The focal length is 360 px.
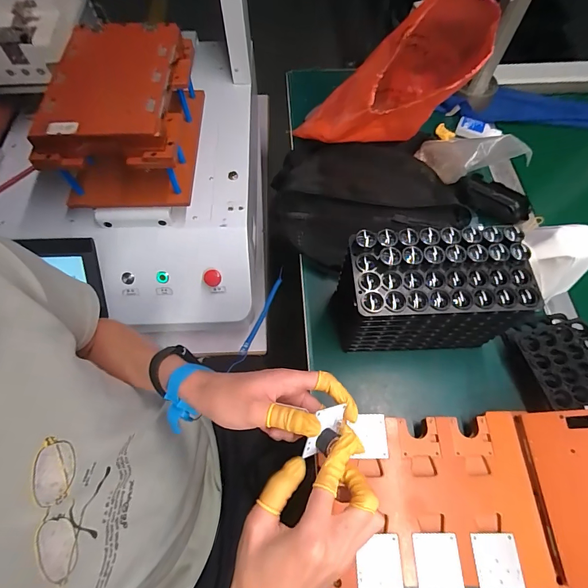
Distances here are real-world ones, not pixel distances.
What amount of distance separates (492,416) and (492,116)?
57.3 cm

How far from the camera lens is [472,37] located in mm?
501

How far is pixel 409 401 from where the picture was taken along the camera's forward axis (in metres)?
0.471

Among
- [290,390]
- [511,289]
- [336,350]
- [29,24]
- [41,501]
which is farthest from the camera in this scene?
[29,24]

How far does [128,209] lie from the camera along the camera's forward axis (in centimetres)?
57.7

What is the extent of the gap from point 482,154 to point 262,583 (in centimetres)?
54.3

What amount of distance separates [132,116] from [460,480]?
59.6 cm

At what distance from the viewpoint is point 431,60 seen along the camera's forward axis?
1.828 feet

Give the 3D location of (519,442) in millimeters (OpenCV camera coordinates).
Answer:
(255, 168, 408)

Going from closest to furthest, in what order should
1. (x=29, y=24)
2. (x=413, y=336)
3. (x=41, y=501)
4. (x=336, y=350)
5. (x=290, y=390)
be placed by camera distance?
(x=41, y=501), (x=290, y=390), (x=413, y=336), (x=336, y=350), (x=29, y=24)

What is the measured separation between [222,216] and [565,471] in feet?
1.855

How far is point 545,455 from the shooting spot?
0.388 metres

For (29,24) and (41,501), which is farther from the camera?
(29,24)

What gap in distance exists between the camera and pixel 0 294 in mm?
256

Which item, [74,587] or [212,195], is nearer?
[74,587]

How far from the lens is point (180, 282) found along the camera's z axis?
632 millimetres

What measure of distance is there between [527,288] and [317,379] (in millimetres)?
249

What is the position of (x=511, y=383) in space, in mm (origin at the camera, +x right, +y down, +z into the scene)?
(290, 119, 480)

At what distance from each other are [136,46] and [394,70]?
15.91 inches

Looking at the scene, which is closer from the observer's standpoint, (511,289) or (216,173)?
(511,289)

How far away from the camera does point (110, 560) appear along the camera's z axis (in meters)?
0.310

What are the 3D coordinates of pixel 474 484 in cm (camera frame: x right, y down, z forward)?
(19.8, 20.9, 39.6)

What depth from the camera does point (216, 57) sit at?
80.0 centimetres
